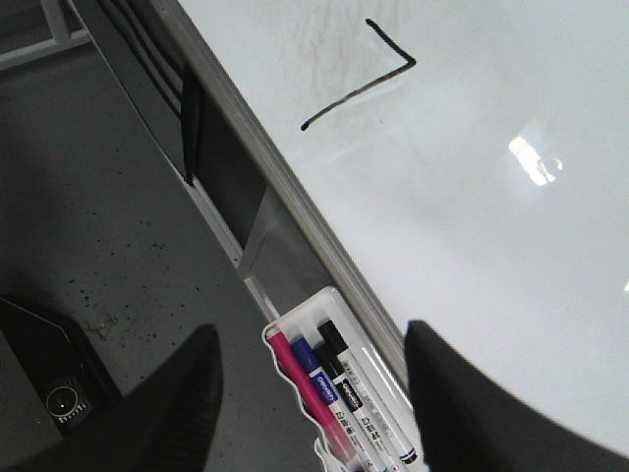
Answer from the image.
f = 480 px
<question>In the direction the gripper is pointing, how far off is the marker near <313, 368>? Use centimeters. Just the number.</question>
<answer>26.6</answer>
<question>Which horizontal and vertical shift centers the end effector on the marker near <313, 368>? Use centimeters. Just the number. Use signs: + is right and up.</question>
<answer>[-0.2, -20.4]</answer>
